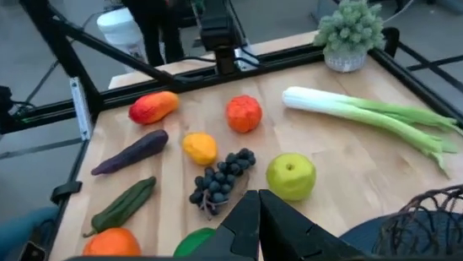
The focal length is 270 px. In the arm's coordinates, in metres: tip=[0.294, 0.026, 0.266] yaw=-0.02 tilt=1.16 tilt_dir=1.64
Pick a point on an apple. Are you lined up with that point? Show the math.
Apple: at (290, 176)
Going straight down, the gripper lands: below the image
Gap right in the image ≈ 0.033 m
Gap up in the image ≈ 0.193 m
Image right, in the arm's axes = (cos(yaw), sin(yaw)) = (cos(-0.02), sin(-0.02)) = (1.000, -0.020)
Image up, in the arm's axes = (-sin(yaw), cos(yaw)) = (0.020, 1.000)
Move = gap right × image right + gap up × image up = 0.033 × (1.000, -0.020) + 0.193 × (0.020, 1.000) = (0.037, 0.192) m
Target = tip + move = (0.294, 0.026) + (0.037, 0.192) = (0.331, 0.218) m
Distance to move = √(0.037² + 0.192²) = 0.196 m
Lined up (within 0.02 m)? 0.196 ≥ 0.02, so no
